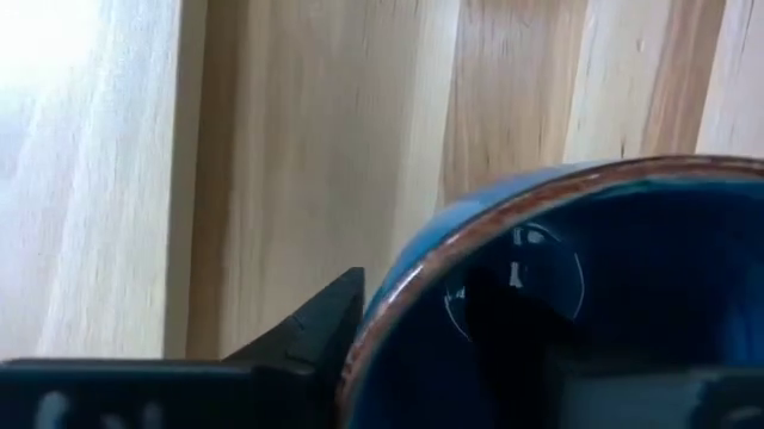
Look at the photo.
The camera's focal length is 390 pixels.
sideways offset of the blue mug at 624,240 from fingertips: right: 6.6 cm
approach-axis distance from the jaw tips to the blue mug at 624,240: 1.5 cm
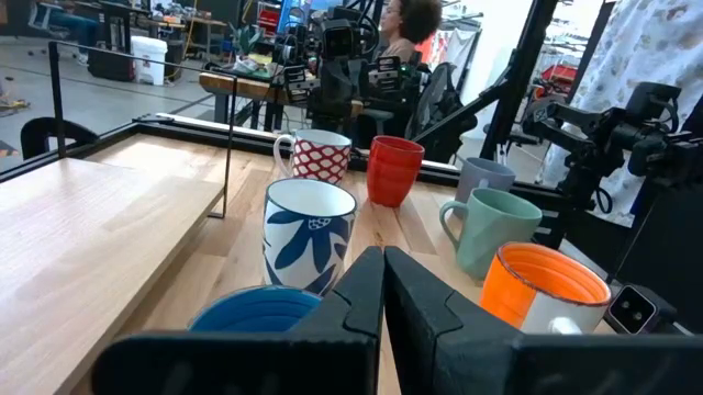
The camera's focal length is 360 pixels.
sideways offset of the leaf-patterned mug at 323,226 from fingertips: left: 3.6 cm
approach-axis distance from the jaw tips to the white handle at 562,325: 11.1 cm
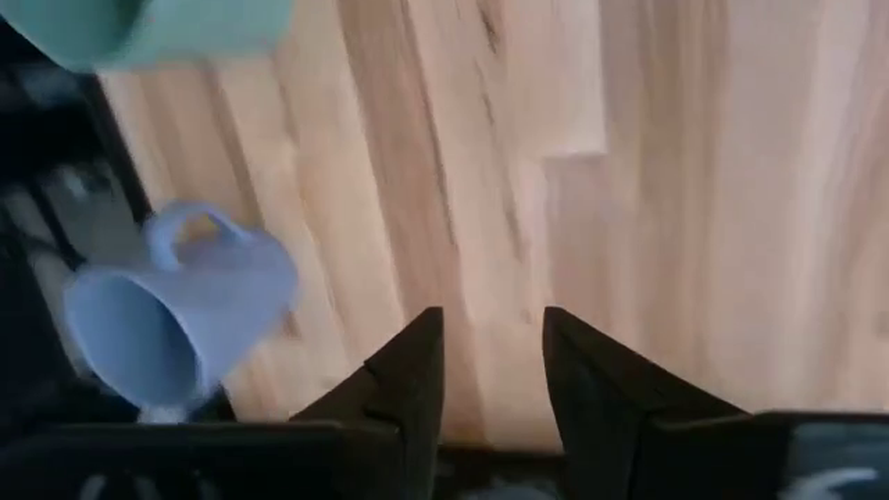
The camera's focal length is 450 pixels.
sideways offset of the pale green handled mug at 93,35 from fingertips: left: 17.3 cm
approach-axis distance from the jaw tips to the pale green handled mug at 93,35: 12.6 cm
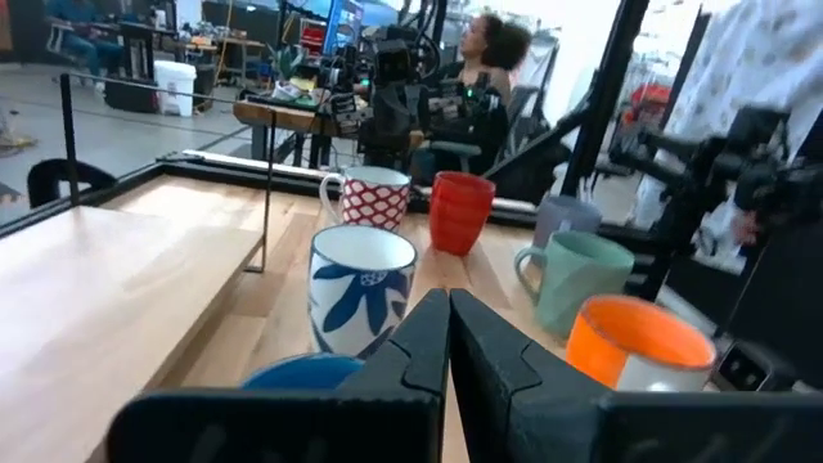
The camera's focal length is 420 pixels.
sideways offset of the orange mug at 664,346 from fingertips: right: 17.7 cm
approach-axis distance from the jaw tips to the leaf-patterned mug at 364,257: 22.2 cm
